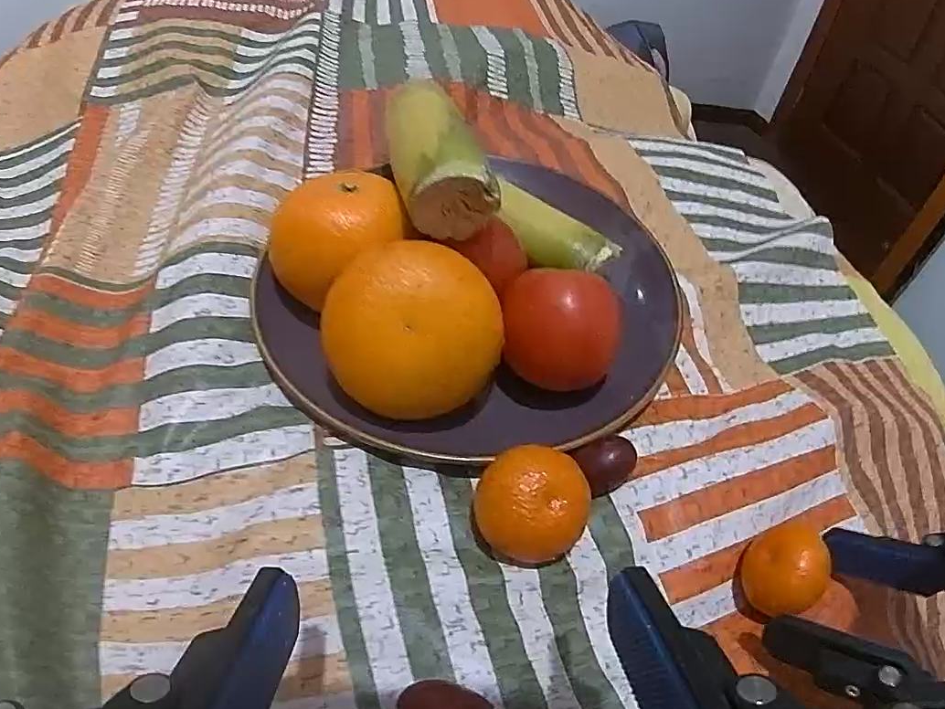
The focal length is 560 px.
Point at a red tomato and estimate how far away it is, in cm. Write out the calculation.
Location: (563, 319)
Endpoints: (561, 269), (561, 390)
Size in pixels = 390 − 269 = 121 px
Real size ≈ 4.5 cm
Depth = focal length × real size ÷ size in pixels = 560 × 4.5 ÷ 121 = 20.8 cm
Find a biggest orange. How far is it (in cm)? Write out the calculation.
Location: (410, 319)
Endpoints: (321, 330), (502, 330)
Size in pixels = 502 − 321 = 181 px
Real size ≈ 6.2 cm
Depth = focal length × real size ÷ size in pixels = 560 × 6.2 ÷ 181 = 19.2 cm
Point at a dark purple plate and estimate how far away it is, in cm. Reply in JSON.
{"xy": [507, 414], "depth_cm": 21.8}
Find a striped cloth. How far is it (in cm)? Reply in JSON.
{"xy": [35, 459], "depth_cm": 17.1}
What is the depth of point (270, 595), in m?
0.10
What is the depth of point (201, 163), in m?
0.29
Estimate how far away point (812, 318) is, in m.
0.29
